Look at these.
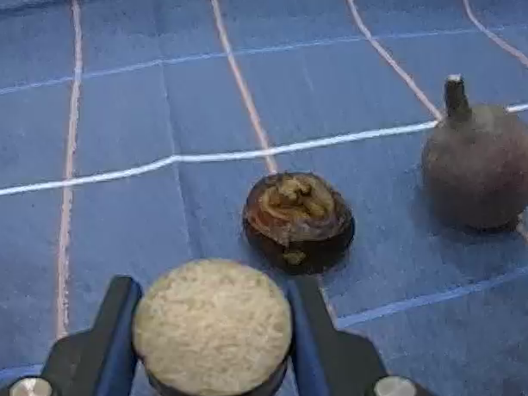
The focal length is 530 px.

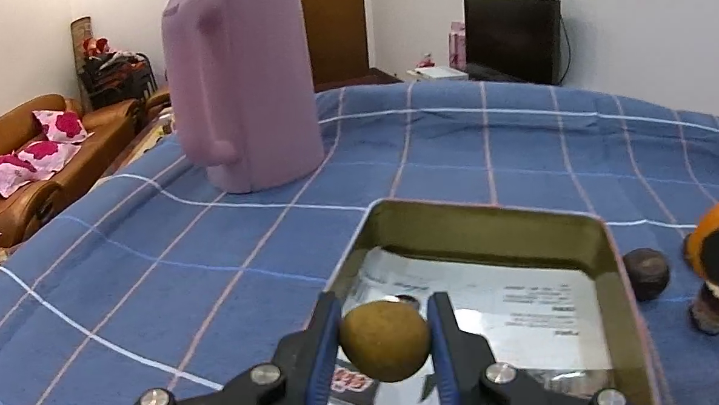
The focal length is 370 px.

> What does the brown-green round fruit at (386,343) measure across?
Somewhere near 2.6 centimetres.
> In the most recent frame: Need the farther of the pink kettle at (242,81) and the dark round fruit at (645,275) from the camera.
The pink kettle is deeper.
